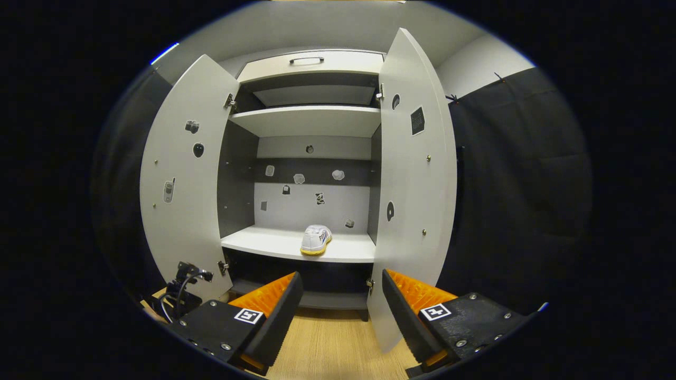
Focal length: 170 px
What's the range from the camera to the shoe (cm)? Just the number.
Answer: 42.0
Which has the larger distance to the camera, the point at <278, 123> or the point at <339, 157>?
Answer: point at <339, 157>
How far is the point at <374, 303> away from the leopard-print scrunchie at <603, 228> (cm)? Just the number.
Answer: Not found
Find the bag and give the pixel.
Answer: Bag not found
distance camera the point at <216, 171>
(Unit: cm) Just the number.
Answer: 40.4
